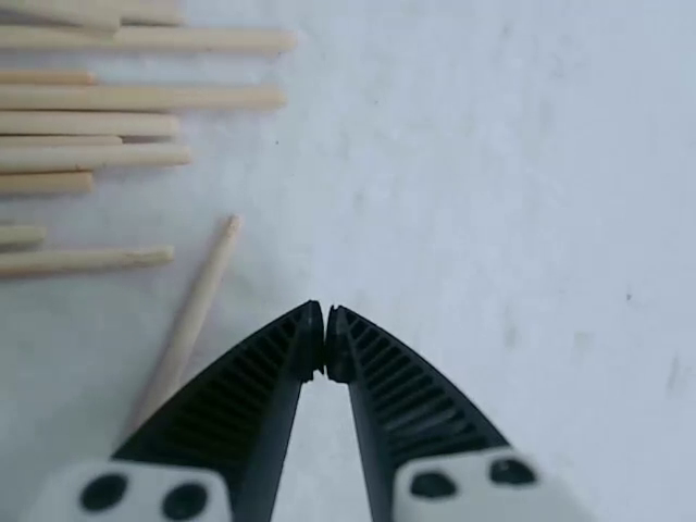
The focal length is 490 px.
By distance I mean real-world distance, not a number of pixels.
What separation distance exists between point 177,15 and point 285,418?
0.120m

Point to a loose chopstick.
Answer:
(188, 322)

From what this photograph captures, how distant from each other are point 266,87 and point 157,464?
11.5 centimetres

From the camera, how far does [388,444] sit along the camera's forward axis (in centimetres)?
8.8

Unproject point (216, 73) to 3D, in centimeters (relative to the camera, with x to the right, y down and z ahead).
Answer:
(-4.3, -5.8, 15.2)

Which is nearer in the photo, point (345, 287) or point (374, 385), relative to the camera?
point (374, 385)

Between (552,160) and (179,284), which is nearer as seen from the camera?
(179,284)

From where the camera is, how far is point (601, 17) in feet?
0.701

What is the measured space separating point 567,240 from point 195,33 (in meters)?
0.159

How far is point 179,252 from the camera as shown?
14.7cm

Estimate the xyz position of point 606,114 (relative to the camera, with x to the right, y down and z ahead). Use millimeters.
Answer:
(108, -64, 214)

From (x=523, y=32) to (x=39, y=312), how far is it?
196 mm

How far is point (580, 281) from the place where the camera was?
20.6cm

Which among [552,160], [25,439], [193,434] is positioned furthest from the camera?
[552,160]

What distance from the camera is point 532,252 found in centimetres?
19.8

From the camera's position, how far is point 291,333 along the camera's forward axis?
0.126 meters

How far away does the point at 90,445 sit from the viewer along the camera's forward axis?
0.137 metres

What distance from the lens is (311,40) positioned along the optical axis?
0.164 meters
